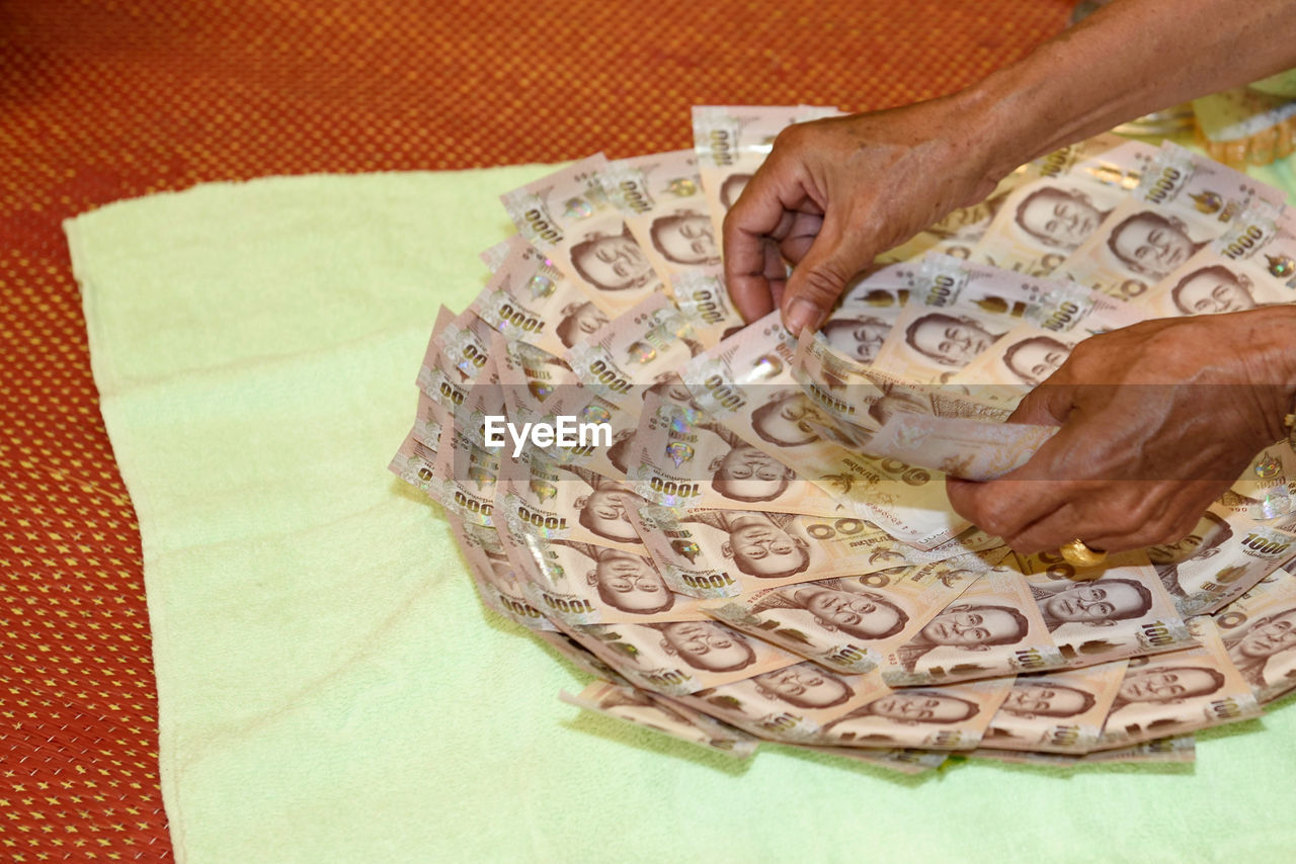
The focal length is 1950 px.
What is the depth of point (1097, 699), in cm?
79.6
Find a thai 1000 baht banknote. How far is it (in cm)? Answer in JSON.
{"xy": [773, 549], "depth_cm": 86.2}
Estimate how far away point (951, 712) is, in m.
0.79
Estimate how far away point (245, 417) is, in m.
0.95
